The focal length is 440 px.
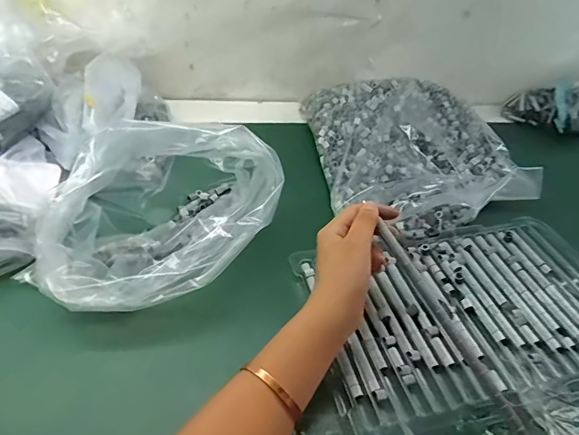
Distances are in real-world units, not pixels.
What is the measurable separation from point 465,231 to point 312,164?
0.700 feet

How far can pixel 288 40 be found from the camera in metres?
0.66

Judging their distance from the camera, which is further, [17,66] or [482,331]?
[17,66]

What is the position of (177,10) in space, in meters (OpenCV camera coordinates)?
(-0.158, -0.294, 0.626)

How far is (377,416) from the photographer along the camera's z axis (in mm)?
340

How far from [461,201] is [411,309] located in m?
0.17

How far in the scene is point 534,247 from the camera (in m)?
0.50

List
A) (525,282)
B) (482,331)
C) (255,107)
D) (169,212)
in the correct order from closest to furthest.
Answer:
(482,331) < (525,282) < (169,212) < (255,107)

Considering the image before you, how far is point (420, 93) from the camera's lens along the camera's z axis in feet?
2.16

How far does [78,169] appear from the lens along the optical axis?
1.250 ft

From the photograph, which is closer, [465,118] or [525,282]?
[525,282]

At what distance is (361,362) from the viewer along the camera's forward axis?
370 millimetres

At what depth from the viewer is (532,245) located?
19.82 inches

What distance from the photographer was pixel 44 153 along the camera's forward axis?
0.49 m

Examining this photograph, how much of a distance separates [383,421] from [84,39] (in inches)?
20.78

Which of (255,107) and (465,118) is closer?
(465,118)

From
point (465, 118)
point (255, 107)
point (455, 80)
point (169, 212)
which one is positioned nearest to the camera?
point (169, 212)

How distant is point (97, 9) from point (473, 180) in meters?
0.55

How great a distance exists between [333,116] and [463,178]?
0.19 meters

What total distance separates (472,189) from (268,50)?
1.209 feet

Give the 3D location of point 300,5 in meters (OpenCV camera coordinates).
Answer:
(0.016, -0.298, 0.620)

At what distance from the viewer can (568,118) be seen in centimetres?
70.9

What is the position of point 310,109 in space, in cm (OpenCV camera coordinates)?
(3.1, -15.8, 64.7)
